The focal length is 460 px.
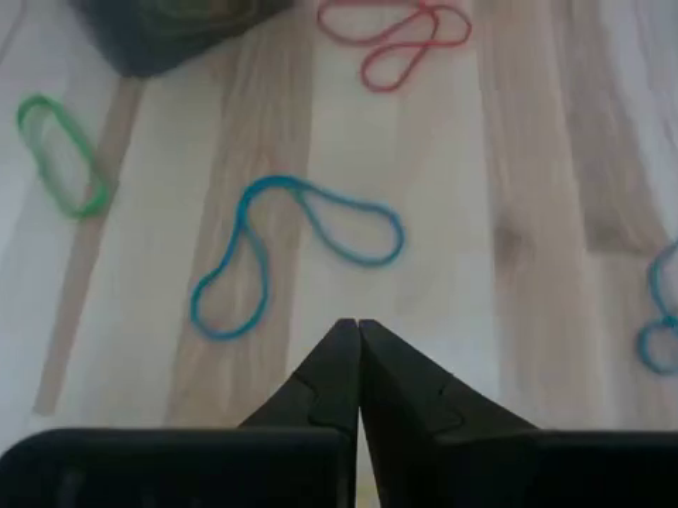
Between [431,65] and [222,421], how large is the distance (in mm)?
209

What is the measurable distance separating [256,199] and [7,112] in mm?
143

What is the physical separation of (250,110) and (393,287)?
11.8 cm

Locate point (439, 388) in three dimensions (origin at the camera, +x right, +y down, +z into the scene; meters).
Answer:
(0.015, 0.021, 0.071)

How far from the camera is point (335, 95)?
0.24m

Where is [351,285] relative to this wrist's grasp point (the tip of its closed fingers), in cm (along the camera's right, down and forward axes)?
(0.0, -0.5, 9.2)

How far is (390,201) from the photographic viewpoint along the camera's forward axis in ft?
0.72

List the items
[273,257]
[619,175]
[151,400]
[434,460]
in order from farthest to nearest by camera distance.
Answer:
1. [619,175]
2. [273,257]
3. [151,400]
4. [434,460]

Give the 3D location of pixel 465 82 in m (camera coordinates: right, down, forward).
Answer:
(0.067, -0.092, 0.249)

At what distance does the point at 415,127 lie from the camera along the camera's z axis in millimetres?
236

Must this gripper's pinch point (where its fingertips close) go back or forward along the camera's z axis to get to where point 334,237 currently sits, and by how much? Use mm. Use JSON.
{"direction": "forward", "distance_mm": 101}

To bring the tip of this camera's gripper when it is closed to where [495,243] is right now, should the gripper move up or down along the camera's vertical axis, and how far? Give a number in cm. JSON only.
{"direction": "up", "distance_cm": 2.4}

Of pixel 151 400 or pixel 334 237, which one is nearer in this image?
pixel 151 400

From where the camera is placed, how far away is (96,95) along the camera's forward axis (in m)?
0.23

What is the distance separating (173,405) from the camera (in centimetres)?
17.8

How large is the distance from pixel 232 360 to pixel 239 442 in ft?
0.52

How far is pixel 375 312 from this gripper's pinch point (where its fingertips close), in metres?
0.09

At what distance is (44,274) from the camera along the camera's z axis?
19.6 cm

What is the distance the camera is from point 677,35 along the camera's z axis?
0.27 metres

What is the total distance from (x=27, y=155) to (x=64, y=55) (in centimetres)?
6.6

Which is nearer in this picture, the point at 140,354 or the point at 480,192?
the point at 140,354

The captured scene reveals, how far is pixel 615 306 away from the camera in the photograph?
204 millimetres

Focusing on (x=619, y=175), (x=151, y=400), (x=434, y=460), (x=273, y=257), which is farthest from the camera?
(x=619, y=175)

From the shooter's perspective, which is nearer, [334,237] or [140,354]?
[140,354]

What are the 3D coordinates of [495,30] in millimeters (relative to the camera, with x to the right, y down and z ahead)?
(89, -128, 265)

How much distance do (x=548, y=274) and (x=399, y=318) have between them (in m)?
0.07

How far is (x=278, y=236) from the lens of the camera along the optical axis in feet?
0.69
